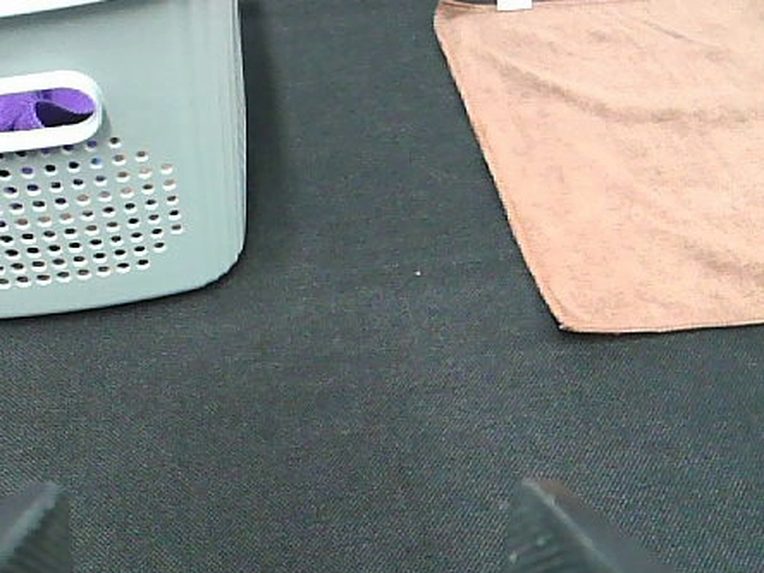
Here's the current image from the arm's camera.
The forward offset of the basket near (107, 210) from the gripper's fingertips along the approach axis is 0.305 m.
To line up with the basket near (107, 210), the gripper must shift left.
